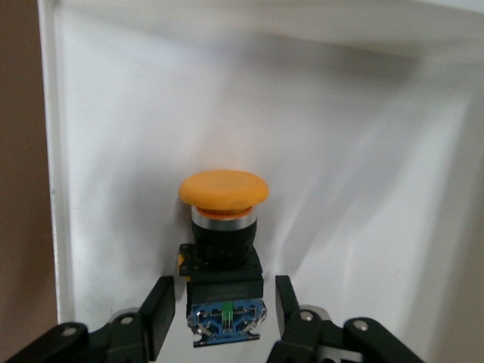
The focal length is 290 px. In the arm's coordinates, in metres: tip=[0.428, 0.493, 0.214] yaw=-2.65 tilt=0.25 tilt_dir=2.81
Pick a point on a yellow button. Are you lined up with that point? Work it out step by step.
Yellow button: pixel (223, 228)
Spot straight below the gripper: (224, 289)
Error right in the picture ≈ -0.001 m
Error up in the picture ≈ 0.048 m
Picture right, in the arm's axes = (cos(yaw), sin(yaw)) = (cos(-2.65), sin(-2.65)) = (-0.882, -0.472)
Picture up, in the arm's axes = (-sin(yaw), cos(yaw)) = (0.472, -0.882)
Move = error right * picture right + error up * picture up = -0.001 * (-0.882, -0.472) + 0.048 * (0.472, -0.882) = (0.024, -0.042) m
Target = tip + move = (0.428, 0.493) + (0.024, -0.042) = (0.452, 0.451) m
Distance to move = sqrt(0.024^2 + (-0.042)^2) = 0.048 m
Lined up (within 0.02 m)? 0.048 >= 0.02, so no
